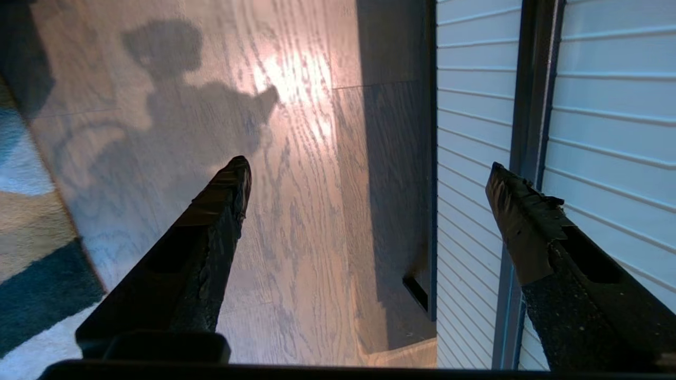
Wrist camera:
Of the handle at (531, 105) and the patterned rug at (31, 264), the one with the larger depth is the patterned rug.
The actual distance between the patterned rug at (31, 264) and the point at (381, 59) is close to 52.0cm.
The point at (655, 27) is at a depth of 16.5cm.
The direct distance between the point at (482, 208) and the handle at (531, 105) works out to 12.2cm.
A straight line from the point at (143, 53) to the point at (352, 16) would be 25.5cm long.
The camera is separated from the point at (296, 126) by 46.0cm.
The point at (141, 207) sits 44.0cm from the camera.
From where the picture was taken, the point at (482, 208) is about 32.7cm away.
